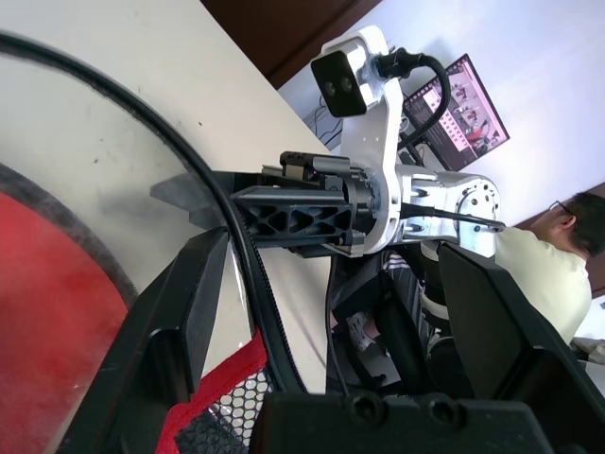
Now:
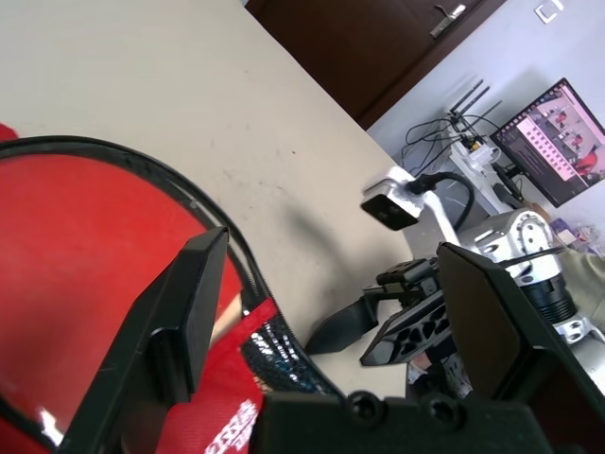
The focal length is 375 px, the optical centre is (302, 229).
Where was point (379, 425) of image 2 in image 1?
on the gripper
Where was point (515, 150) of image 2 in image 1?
[420, 120]
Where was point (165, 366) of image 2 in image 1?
on the gripper
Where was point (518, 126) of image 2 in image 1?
[424, 96]
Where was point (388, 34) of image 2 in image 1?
out of view
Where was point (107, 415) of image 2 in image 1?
on the gripper
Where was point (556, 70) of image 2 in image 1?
[460, 44]
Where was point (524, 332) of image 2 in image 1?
on the gripper
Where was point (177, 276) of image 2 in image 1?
on the gripper
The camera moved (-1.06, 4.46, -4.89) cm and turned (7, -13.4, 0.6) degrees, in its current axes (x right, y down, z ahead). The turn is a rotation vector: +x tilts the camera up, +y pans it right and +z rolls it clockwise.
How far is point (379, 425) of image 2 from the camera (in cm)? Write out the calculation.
Match in image 1: it moves with the camera, so can't triangulate
Depth by eye ≈ 5.6 cm
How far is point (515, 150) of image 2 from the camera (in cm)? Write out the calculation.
Match in image 1: (420, 120)
Lens distortion: small
With the camera's turn undone = (420, 120) rotated by (-7, 13.4, -0.6) degrees = (520, 158)
Disparity in y = 158 - 150 = 8 px, too small to triangulate
Depth by eye ≈ 184.5 cm
